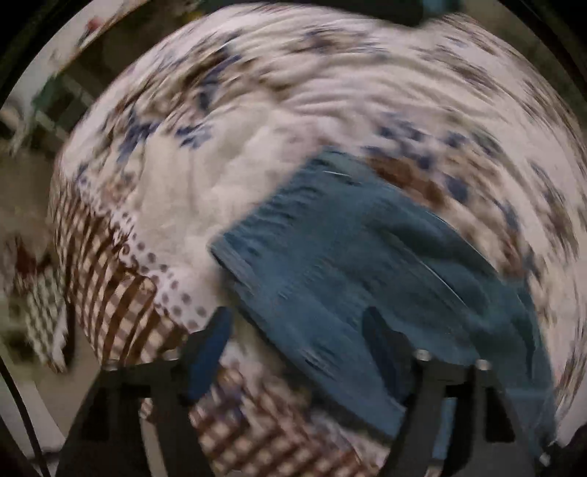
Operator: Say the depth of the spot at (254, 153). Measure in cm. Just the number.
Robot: 24.5
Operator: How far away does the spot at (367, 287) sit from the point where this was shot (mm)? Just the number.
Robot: 188
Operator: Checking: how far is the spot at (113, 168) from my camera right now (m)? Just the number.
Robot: 0.271
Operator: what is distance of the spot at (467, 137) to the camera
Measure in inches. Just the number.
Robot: 8.9
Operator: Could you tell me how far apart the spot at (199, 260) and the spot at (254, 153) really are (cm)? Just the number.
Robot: 13.8
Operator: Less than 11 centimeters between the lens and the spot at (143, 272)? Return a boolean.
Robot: false
